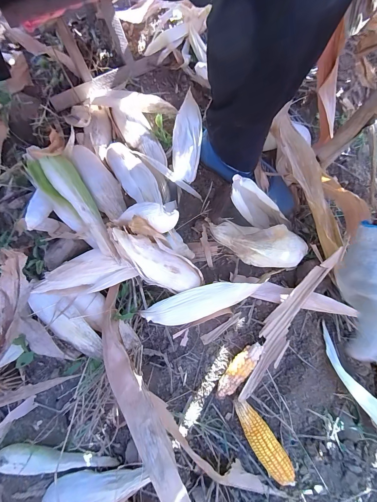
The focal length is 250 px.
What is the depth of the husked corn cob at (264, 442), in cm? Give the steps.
Edge pixels: (235, 400), (294, 485)
Physical size ≈ 17.8 cm
Size in the image = √((294 − 235)² + (485 − 400)²) = 103 px
Distance = focal length × physical size ÷ size in the image = 250 × 17.8 ÷ 103 = 43.2 cm
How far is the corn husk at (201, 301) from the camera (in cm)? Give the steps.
Edge pixels: (155, 323), (263, 282)
Physical size ≈ 21.3 cm
Size in the image = √((263 − 155)² + (323 − 282)²) = 116 px
Distance = focal length × physical size ÷ size in the image = 250 × 21.3 ÷ 116 = 45.9 cm
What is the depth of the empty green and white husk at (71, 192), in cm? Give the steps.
Edge pixels: (44, 151), (116, 257)
Physical size ≈ 21.4 cm
Size in the image = √((116 − 44)² + (257 − 151)²) = 128 px
Distance = focal length × physical size ÷ size in the image = 250 × 21.4 ÷ 128 = 41.8 cm
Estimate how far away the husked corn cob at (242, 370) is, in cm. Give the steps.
Edge pixels: (259, 343), (218, 397)
Physical size ≈ 12.2 cm
Size in the image = √((259 − 218)² + (397 − 343)²) = 68 px
Distance = focal length × physical size ÷ size in the image = 250 × 12.2 ÷ 68 = 44.9 cm
